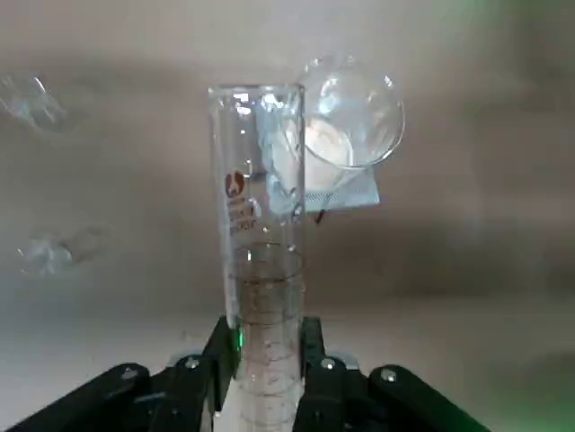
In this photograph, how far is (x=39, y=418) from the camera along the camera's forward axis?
85mm

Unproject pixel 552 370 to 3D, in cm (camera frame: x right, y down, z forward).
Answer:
(40.9, 23.2, 53.8)

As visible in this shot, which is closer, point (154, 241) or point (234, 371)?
point (234, 371)

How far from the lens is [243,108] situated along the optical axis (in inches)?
4.34

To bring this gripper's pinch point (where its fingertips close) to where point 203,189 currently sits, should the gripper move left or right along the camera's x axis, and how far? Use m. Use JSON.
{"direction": "left", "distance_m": 0.112}

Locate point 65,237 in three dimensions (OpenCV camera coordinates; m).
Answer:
(-0.292, 0.021, 0.451)

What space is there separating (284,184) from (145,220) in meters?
0.40

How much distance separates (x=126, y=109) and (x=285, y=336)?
0.47 metres

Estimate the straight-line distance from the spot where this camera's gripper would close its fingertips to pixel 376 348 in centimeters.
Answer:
39.0

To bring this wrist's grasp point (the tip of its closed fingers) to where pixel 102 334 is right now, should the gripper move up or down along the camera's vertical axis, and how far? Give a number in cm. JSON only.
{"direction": "down", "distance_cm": 9.4}

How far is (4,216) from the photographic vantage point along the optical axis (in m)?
0.44

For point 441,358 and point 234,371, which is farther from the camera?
point 441,358

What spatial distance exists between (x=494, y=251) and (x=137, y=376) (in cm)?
58.5

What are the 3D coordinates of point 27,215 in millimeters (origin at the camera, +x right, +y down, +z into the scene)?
(-339, -7, 447)

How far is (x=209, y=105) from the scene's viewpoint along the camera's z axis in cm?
51.1

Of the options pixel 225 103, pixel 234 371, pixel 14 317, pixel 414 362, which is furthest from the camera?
pixel 414 362

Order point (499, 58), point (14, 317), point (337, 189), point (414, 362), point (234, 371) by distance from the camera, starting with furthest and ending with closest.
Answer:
point (499, 58), point (414, 362), point (14, 317), point (337, 189), point (234, 371)

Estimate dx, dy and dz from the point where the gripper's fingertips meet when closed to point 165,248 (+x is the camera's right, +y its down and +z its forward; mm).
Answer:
(-158, -13, 314)

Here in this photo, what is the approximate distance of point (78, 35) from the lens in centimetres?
49.4

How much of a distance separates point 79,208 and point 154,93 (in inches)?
7.56

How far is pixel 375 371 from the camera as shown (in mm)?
105

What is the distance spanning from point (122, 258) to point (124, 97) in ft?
0.75

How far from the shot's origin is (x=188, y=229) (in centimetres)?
47.9

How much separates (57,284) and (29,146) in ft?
0.62

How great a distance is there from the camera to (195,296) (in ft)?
1.53

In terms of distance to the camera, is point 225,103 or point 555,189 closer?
point 225,103

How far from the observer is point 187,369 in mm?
105
